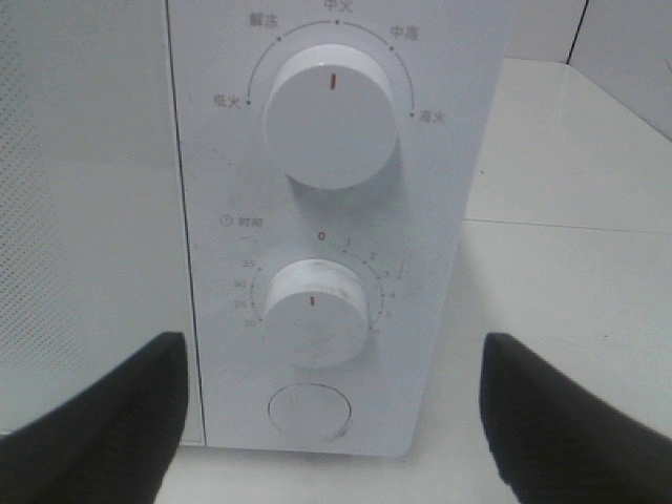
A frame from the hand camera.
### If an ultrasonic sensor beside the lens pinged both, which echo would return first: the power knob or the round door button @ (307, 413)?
The power knob.

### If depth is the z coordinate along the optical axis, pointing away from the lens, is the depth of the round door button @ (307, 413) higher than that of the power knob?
Yes.

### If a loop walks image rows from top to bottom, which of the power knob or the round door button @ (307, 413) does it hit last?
The round door button.

